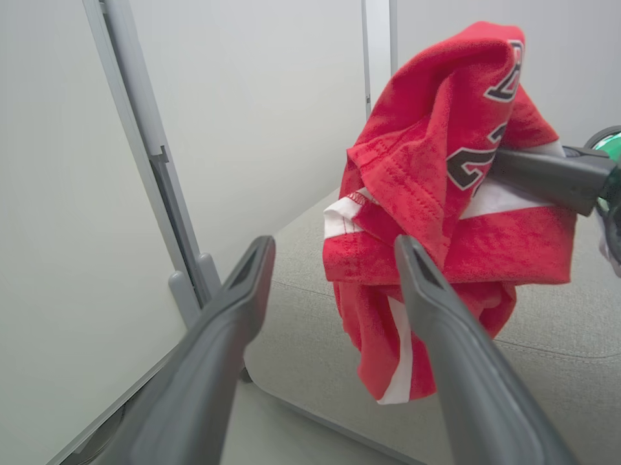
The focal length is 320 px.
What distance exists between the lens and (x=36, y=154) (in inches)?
19.51

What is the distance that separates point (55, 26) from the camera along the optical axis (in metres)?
0.48

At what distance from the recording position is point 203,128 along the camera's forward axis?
73.9 centimetres

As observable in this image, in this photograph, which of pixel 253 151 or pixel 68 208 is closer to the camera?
pixel 68 208

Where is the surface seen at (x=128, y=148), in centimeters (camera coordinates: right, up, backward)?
(-33.3, 15.6, -60.9)

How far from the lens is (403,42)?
1204 mm

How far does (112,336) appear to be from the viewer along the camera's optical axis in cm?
63.6

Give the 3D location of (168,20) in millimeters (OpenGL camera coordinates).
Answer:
(-277, 415, -625)

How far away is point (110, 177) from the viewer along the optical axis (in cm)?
59.1

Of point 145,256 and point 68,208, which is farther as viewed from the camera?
point 145,256

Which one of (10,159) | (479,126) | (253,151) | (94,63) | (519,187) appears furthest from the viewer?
(253,151)

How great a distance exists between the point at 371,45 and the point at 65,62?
46.41 inches

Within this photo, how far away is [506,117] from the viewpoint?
12.2cm

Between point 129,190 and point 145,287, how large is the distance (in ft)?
0.66

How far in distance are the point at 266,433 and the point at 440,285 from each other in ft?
2.22

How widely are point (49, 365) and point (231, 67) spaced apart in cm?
70.0

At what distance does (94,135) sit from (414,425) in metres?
0.66

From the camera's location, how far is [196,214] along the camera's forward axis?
76.7 cm

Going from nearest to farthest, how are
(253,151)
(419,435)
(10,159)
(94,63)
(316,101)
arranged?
(419,435) → (10,159) → (94,63) → (253,151) → (316,101)

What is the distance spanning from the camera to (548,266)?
13.6 centimetres

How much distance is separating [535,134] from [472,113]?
0.04m

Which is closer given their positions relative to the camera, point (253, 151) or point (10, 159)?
point (10, 159)

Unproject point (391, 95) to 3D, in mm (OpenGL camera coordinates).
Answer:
(36, 60, -135)
